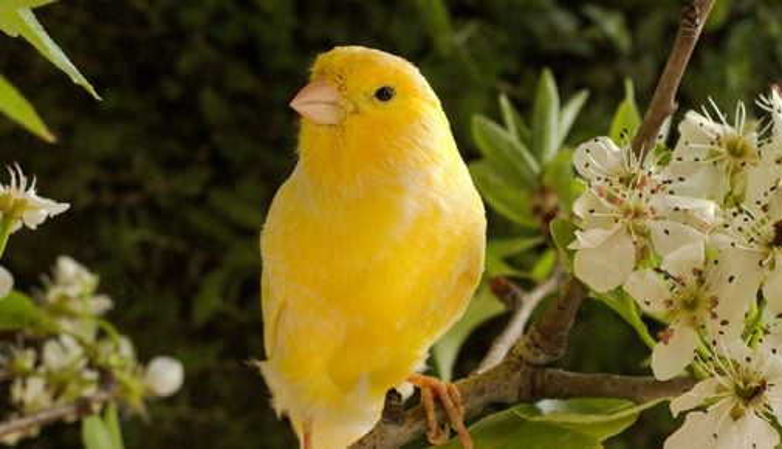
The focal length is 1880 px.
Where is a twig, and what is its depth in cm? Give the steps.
Position in the image: (517, 315)
Opposite edges: (480, 372), (558, 267)
Size in pixels = √((558 − 480)² + (372 − 267)²) = 131 px
Actual size ≈ 2.9 cm
Distance = focal length × actual size ÷ size in pixels = 1880 × 2.9 ÷ 131 = 41.6 cm
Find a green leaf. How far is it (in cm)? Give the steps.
Position in the image: (545, 118)
Opposite edges: (544, 164), (547, 68)
Size in pixels = √((547 − 544)² + (164 − 68)²) = 96 px
Actual size ≈ 2.5 cm
Distance = focal length × actual size ÷ size in pixels = 1880 × 2.5 ÷ 96 = 49.0 cm
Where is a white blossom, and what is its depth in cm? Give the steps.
Position in the image: (627, 215)
Opposite edges: (576, 149), (660, 256)
Size in pixels = √((660 − 576)² + (256 − 149)²) = 136 px
Actual size ≈ 2.3 cm
Distance = focal length × actual size ÷ size in pixels = 1880 × 2.3 ÷ 136 = 31.8 cm
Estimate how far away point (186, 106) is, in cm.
65.7
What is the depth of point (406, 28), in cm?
62.7
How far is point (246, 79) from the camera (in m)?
0.640
